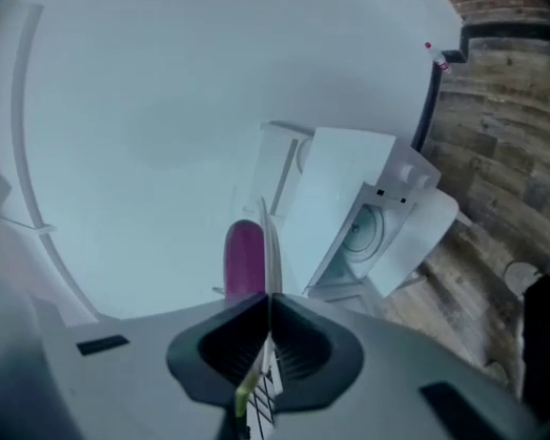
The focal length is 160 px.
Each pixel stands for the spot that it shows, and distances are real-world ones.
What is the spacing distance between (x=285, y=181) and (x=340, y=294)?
431 mm

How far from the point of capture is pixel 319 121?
0.488 meters

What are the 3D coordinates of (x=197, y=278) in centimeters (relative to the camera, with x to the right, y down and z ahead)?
(-42.8, 32.9, 80.3)

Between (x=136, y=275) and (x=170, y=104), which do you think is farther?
(x=136, y=275)

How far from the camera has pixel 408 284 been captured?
51.3cm

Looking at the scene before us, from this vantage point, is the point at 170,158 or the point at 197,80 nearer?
the point at 197,80

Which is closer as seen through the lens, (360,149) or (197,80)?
(360,149)

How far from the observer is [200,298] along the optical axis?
90.8 centimetres

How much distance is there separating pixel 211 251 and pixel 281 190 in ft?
1.421

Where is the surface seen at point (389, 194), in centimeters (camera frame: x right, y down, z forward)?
(26.2, -5.5, 31.6)

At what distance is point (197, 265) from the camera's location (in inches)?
29.49

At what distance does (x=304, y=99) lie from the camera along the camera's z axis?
1.453ft

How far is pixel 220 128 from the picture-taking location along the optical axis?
45.2cm

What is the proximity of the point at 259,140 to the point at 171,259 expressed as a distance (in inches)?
27.36

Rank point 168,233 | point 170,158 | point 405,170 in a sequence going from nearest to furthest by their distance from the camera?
point 405,170
point 170,158
point 168,233

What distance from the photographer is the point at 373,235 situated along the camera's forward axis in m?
0.467

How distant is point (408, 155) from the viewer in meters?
0.229

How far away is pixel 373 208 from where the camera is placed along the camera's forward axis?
466 millimetres

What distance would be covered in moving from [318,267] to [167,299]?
1.032m

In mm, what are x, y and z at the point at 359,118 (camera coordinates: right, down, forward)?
(327, -389, 502)

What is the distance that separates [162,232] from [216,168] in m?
0.389

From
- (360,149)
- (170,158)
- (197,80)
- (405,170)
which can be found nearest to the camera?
(405,170)

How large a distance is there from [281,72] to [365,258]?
2.192ft
